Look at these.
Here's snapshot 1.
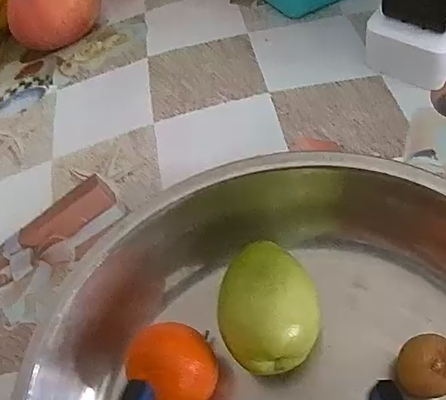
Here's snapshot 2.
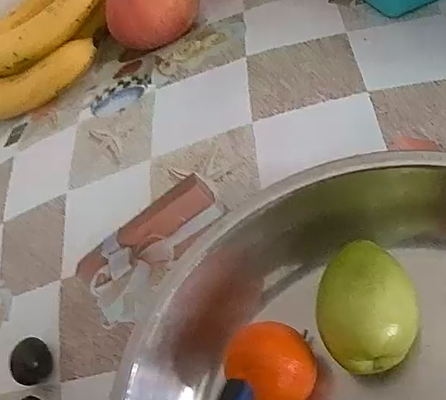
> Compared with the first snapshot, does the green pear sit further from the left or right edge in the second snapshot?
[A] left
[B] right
[A]
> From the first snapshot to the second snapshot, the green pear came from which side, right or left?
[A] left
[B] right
[A]
